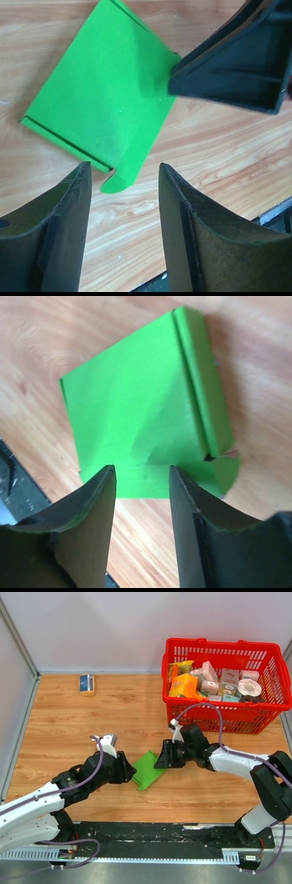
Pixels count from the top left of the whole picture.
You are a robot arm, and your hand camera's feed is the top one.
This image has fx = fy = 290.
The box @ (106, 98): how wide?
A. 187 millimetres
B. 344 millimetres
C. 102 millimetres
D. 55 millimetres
C
